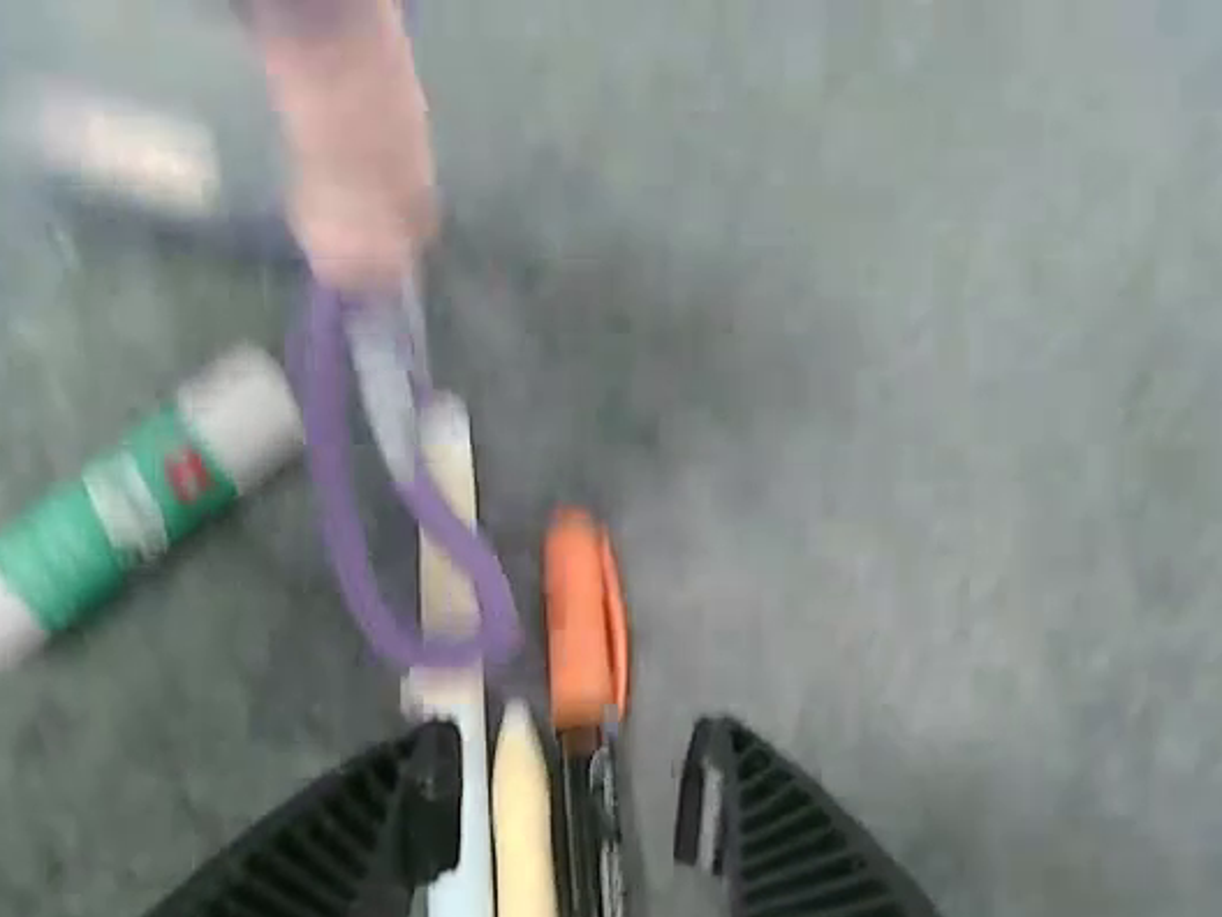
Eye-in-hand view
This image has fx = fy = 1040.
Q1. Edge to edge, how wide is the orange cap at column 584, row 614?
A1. 1.7 centimeters.

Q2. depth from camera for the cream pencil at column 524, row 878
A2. 19.3 centimeters.

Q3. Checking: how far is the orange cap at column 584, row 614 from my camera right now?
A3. 21.2 centimeters.

